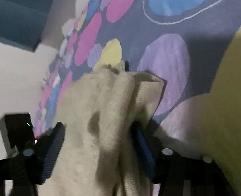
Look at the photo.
Kindly provide the distance between the spotted bed cover at (x=180, y=35) and the spot at pixel (x=204, y=83). Tell me briefly.
Estimated: 5.1 centimeters.

Is the spot at pixel (x=210, y=131) or the spotted bed cover at (x=180, y=35) the nearer one? Tell me briefly.
The spot at pixel (x=210, y=131) sits closer.

Okay, the spot at pixel (x=109, y=118) versus the spot at pixel (x=31, y=66): which one's closer to the camera? Tell me briefly.
The spot at pixel (x=109, y=118), by the look of it.

is the spot at pixel (x=204, y=100) more distant from the lens than the spot at pixel (x=59, y=72)
no

Pick the nearer of the spot at pixel (x=77, y=50) and the spot at pixel (x=204, y=83). Tell me briefly.
The spot at pixel (x=204, y=83) sits closer.

Estimate, in the real 3D scene, the distance from the spot at pixel (x=31, y=66) to the spot at pixel (x=204, y=100). Tell me briefly.
I'd say 120.3 centimeters.

What's the as-the-crow-flies distance from the spot at pixel (x=109, y=118) to the spot at pixel (x=77, y=50)? Tell me briefly.
I'd say 34.7 centimeters.

